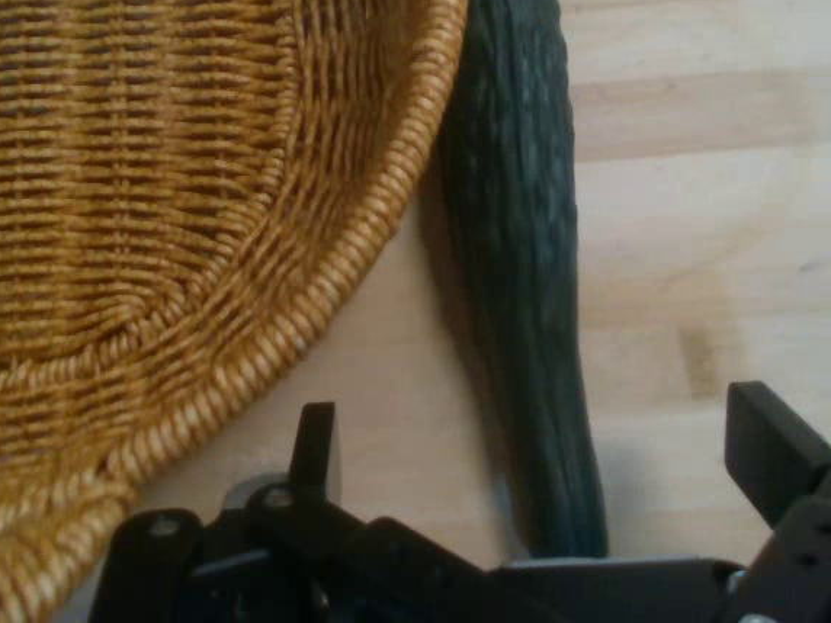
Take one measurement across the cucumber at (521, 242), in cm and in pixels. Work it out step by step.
Physical span ≈ 3.1 cm
Edge pixels: (454, 248), (575, 238)
Span in pixels = sqrt((575 - 454)^2 + (248 - 238)^2) = 121 px
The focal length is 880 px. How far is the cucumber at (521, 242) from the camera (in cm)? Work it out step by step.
Distance = focal length * physical span / span in pixels = 880 * 3.1 / 121 = 22.5 cm
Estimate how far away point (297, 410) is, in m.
0.232
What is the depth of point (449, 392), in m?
0.232
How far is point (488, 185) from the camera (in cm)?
22.1
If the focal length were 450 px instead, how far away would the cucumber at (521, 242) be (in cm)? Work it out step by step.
Distance = focal length * physical span / span in pixels = 450 * 3.1 / 121 = 11.5 cm
